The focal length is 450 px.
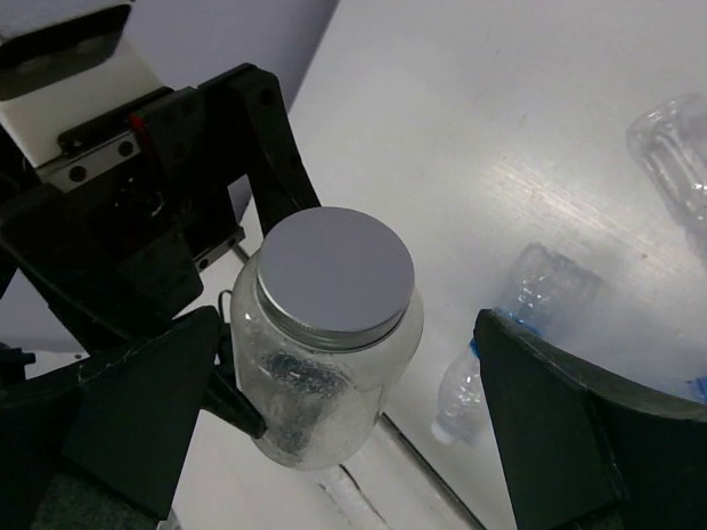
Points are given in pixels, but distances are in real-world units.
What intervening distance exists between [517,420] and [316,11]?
2.453 ft

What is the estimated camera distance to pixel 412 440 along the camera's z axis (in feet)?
1.766

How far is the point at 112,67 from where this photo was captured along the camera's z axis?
16.4cm

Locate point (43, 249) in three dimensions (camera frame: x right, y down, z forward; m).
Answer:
(-0.098, -0.005, 0.142)

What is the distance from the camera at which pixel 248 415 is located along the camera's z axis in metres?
0.179

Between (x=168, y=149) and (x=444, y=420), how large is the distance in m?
0.434

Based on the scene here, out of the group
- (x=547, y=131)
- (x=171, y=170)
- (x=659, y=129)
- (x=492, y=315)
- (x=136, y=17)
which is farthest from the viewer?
(x=136, y=17)

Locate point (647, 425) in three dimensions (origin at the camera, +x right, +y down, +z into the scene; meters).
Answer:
(0.039, 0.021, 0.058)

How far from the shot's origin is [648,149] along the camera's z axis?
1.279 feet

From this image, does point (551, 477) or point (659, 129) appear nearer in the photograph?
point (551, 477)

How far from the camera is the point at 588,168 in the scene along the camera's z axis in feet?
1.391

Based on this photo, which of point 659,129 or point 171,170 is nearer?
point 171,170

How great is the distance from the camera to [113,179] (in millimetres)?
177

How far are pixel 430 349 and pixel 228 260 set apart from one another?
425 millimetres

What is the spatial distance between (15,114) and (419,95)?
0.485m

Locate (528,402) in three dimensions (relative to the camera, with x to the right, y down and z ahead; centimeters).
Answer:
(4.0, 3.1, 10.0)

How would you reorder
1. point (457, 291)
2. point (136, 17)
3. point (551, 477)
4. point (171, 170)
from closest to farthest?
point (551, 477), point (171, 170), point (457, 291), point (136, 17)

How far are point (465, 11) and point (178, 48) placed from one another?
1.283ft

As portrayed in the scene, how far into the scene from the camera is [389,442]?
1.813ft

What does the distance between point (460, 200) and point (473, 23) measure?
20.9cm

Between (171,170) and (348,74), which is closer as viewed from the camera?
(171,170)

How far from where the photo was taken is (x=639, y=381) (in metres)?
0.388

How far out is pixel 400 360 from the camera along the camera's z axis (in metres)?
0.163
